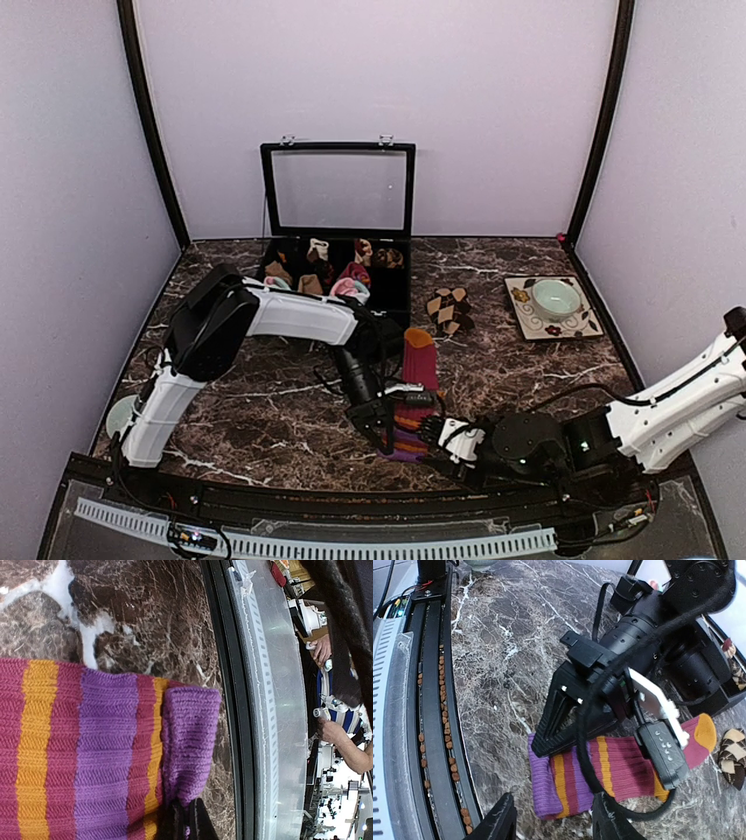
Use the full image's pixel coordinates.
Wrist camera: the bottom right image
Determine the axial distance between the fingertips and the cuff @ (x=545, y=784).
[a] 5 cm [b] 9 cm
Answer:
[a] 5 cm
